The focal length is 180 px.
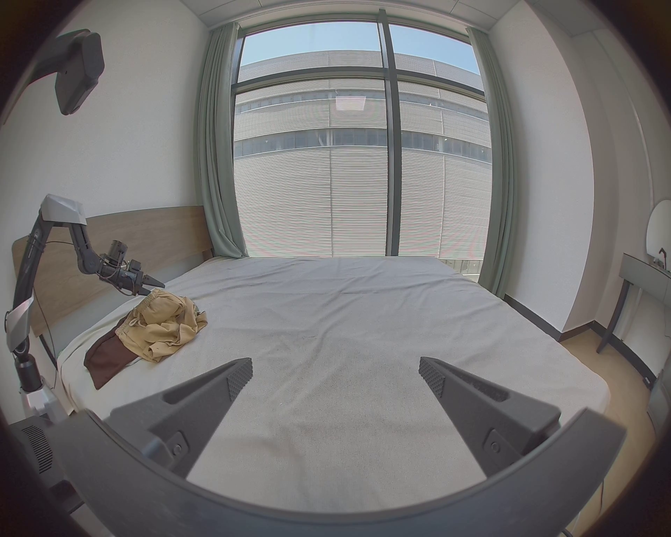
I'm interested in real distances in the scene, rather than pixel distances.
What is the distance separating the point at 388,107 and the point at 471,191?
3.286ft

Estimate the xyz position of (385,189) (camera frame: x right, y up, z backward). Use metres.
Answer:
(0.431, 0.672, -1.443)

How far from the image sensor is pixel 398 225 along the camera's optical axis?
139.4 cm

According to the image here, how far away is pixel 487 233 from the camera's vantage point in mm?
1274

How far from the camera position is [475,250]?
1.42 m

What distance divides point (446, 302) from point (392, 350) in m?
0.40

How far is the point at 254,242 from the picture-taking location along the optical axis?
1541mm

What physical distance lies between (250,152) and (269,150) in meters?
0.17

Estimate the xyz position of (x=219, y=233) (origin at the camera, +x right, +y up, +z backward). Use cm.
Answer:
(-97.4, 29.6, -135.0)

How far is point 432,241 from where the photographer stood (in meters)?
1.44

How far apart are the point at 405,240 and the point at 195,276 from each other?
1.59 metres

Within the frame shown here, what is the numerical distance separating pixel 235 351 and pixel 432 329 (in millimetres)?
609

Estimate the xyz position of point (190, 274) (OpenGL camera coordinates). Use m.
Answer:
(-0.995, -0.038, -1.047)

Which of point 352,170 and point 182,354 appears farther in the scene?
point 352,170

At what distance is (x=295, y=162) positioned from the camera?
136.8 cm

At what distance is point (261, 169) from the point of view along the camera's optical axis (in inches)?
54.04

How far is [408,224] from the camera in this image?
1.41m

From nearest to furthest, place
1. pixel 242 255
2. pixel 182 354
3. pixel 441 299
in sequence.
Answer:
pixel 182 354 → pixel 441 299 → pixel 242 255

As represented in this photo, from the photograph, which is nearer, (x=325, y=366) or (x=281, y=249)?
(x=325, y=366)

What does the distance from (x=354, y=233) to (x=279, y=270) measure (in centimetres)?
73.5

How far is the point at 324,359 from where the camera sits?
0.44m

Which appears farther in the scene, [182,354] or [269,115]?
[269,115]

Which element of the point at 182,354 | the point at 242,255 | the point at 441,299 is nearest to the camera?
the point at 182,354
